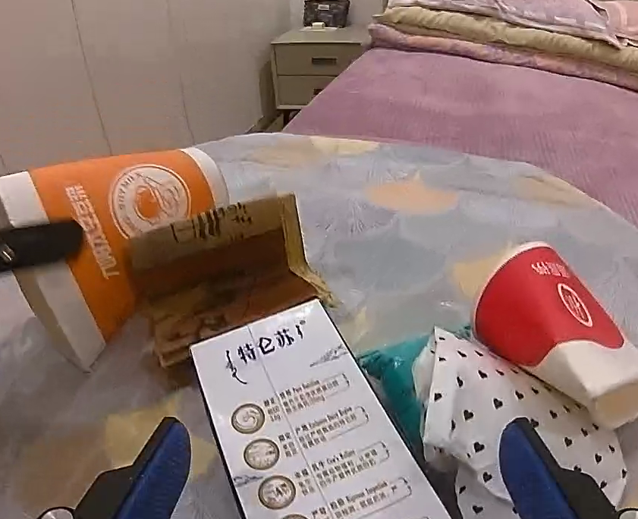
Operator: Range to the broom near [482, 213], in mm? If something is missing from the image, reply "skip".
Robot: skip
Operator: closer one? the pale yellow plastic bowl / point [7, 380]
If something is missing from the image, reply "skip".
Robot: skip
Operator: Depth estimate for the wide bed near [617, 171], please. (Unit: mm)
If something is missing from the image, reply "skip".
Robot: 713 millimetres
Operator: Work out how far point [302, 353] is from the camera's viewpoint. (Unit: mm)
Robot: 163 millimetres
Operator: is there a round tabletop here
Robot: yes
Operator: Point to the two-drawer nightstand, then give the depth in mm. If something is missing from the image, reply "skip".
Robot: [309, 64], 1951 millimetres
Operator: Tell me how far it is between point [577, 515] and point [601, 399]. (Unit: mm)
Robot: 76 millimetres
